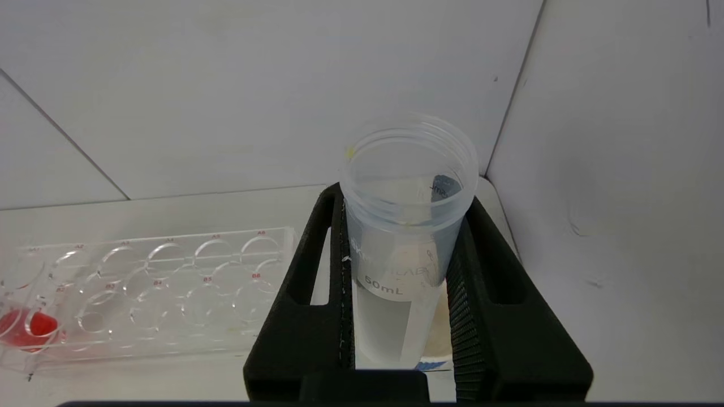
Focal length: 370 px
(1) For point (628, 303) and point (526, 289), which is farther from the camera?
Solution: point (628, 303)
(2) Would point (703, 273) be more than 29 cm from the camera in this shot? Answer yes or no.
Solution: no
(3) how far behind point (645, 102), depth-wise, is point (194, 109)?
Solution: 13.8 cm
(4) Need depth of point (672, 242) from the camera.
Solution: 16.9 cm
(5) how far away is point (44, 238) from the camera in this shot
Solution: 38.5 cm
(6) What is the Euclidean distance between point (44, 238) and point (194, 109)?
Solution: 23.5 cm
